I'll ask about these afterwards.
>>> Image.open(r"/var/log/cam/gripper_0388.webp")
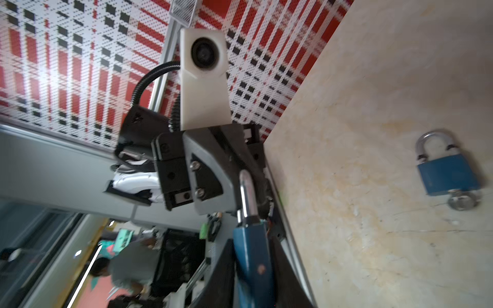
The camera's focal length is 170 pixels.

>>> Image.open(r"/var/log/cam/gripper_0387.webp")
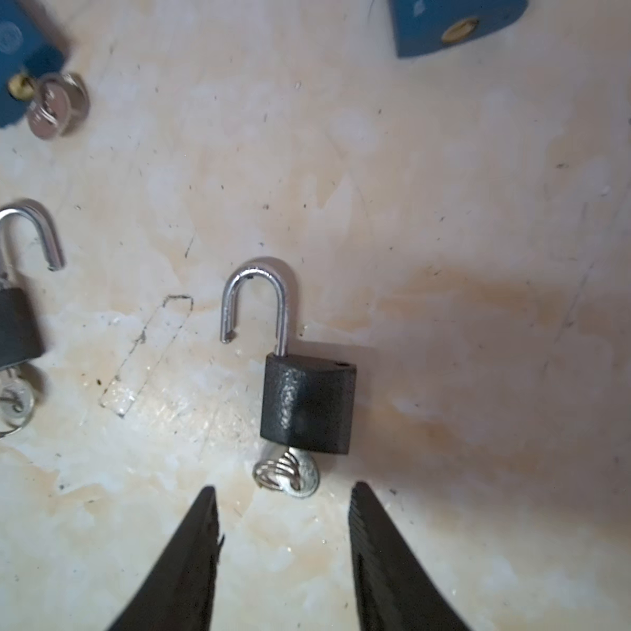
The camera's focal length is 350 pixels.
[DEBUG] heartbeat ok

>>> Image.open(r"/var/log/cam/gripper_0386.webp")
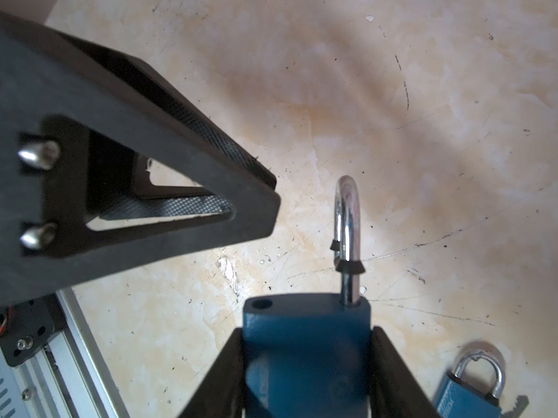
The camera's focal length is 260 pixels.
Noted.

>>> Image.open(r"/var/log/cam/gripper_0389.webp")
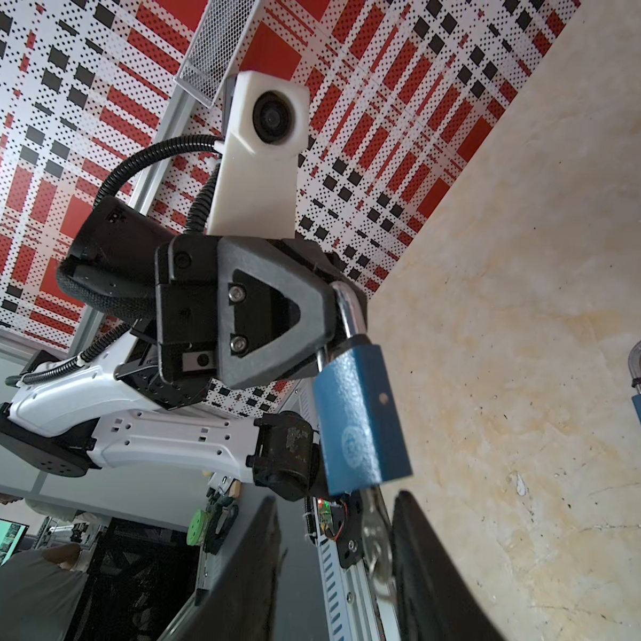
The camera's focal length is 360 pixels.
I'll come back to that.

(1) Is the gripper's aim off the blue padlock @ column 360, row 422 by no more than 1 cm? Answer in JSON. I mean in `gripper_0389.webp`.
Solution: {"estimate": false}
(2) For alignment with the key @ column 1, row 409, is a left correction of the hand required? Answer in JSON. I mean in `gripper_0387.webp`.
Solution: {"estimate": true}
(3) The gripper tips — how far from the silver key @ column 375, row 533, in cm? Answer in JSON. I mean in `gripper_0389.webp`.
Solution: {"estimate_cm": 39.2}
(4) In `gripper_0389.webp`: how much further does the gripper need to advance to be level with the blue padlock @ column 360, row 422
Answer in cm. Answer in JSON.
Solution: {"estimate_cm": 1.3}
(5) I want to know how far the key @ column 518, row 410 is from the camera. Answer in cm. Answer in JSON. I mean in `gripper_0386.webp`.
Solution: {"estimate_cm": 18.4}
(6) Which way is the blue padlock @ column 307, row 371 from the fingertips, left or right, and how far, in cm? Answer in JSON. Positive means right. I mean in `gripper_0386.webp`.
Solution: {"right_cm": 0.3}
